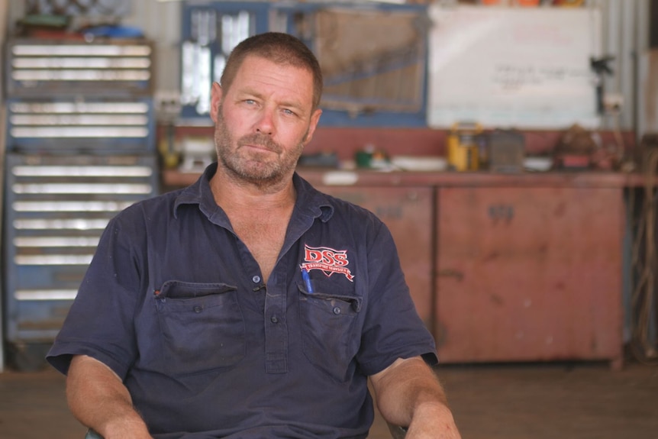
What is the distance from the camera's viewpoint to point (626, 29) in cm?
557

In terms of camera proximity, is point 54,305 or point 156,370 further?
point 54,305

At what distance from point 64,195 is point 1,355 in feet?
2.97

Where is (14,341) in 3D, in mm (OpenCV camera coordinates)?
(-1631, 633, 4664)

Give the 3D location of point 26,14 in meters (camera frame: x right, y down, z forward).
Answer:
(-1.73, -1.17, 5.14)

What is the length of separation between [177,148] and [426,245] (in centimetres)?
146

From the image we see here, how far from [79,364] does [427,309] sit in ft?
9.96

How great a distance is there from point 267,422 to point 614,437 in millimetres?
2326

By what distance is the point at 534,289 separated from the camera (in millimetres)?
4762

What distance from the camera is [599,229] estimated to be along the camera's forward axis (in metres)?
4.76

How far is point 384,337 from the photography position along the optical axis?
2109 mm

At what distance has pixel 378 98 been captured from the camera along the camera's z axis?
5398 millimetres

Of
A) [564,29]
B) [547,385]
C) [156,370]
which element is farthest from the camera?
[564,29]

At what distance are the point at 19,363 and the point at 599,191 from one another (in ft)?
10.4

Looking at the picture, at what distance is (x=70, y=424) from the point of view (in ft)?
12.6

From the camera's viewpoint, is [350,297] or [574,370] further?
[574,370]

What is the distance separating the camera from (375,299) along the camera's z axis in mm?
2133

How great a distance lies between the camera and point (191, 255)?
6.69 ft

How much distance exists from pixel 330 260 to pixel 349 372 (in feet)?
0.87

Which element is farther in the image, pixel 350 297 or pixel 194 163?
pixel 194 163

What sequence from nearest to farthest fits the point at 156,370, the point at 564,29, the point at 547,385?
the point at 156,370, the point at 547,385, the point at 564,29

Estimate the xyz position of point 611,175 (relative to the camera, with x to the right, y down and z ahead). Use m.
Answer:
(1.49, -0.23, 4.74)

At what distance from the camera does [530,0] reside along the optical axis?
552cm
